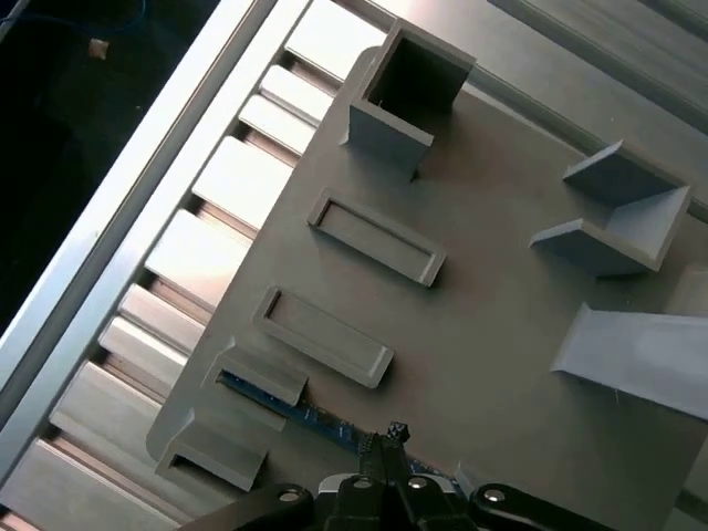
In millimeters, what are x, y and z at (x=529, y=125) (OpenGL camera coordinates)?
(82, 68, -203)

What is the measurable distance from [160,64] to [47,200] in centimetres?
41.1

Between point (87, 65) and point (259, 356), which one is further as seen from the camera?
point (87, 65)

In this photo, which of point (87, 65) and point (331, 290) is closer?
point (331, 290)

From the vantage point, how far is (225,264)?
19.6 centimetres

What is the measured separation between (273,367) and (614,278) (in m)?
0.155

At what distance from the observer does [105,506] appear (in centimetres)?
18.9

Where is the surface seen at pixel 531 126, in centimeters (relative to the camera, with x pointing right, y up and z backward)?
(8.1, 6.6, -19.8)

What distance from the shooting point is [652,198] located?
17.2 cm

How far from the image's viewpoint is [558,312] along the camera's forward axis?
19.3cm

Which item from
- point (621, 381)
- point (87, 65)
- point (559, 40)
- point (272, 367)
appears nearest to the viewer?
point (621, 381)

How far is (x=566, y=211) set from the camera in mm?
195

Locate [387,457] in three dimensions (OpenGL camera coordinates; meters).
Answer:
(0.011, -0.057, -0.134)

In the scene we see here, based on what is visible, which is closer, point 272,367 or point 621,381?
point 621,381

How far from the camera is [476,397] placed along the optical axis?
0.191 metres

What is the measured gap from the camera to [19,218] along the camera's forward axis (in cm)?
99.0

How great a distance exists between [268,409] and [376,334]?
5.4cm

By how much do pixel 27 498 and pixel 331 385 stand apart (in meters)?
0.142

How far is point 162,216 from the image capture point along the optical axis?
197mm

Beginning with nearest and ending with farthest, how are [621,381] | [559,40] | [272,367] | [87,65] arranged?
[621,381] < [272,367] < [559,40] < [87,65]

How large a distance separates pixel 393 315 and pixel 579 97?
136 mm

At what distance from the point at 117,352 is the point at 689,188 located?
0.787ft

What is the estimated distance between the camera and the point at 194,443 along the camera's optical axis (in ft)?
0.551
